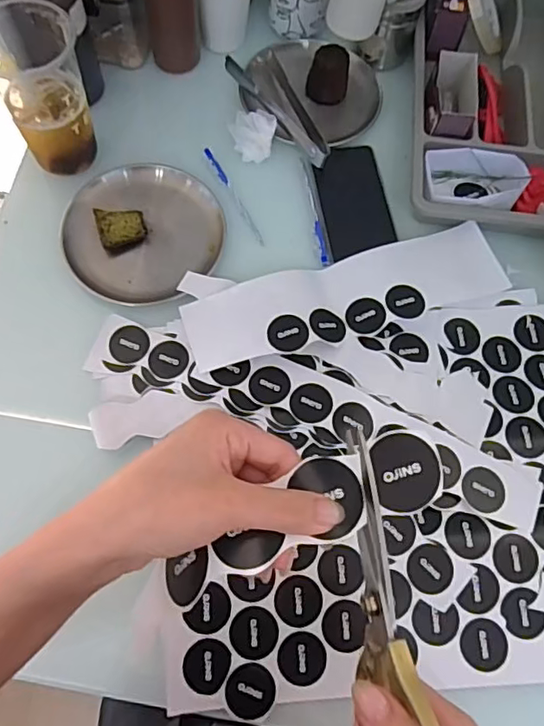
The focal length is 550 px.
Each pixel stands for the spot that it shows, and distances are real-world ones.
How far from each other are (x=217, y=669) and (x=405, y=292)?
0.37 metres

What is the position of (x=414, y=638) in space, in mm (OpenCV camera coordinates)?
(114, 219, 457)

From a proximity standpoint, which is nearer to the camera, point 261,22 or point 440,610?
point 440,610

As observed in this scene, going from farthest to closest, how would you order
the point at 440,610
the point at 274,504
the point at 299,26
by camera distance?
the point at 299,26 → the point at 440,610 → the point at 274,504

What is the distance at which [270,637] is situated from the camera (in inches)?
17.77

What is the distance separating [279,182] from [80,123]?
212mm

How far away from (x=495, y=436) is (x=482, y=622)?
15.5 centimetres

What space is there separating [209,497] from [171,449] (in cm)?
3.4

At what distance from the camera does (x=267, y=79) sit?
638mm

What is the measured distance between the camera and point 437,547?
47.4cm

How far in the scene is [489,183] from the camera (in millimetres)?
589

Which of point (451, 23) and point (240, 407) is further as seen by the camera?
point (451, 23)

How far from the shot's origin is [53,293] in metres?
0.60

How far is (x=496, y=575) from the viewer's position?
0.47 metres

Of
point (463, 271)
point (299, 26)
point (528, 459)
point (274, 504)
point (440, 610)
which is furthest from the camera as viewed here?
point (299, 26)

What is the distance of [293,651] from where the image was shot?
45.2cm

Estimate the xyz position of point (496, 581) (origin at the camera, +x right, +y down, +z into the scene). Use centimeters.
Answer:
(18.5, 17.9, 47.0)

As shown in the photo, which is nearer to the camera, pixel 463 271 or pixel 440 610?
pixel 440 610

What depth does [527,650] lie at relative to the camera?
46.2 centimetres

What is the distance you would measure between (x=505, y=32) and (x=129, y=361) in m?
0.60

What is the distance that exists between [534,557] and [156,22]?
64.7 centimetres

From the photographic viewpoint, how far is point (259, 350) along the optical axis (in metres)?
0.52

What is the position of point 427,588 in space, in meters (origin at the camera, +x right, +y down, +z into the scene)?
(0.127, 0.184, 0.466)
